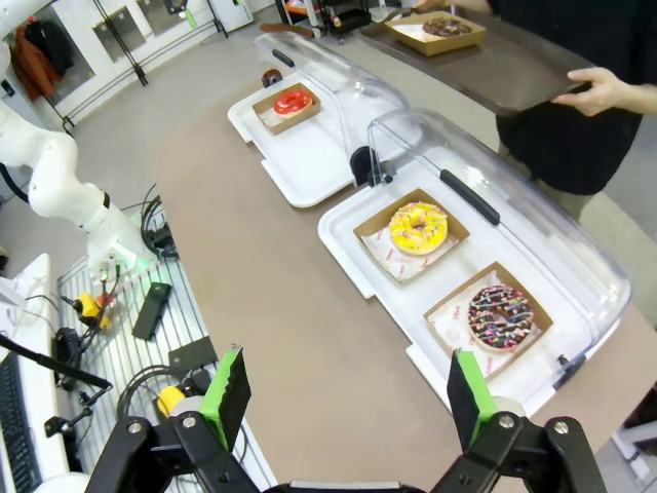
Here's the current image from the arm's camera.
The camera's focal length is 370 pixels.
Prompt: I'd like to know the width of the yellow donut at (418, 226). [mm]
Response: 93

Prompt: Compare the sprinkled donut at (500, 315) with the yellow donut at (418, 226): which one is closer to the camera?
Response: sprinkled donut

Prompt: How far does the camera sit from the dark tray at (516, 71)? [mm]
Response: 465

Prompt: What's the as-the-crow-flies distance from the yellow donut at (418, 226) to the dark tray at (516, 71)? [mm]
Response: 295

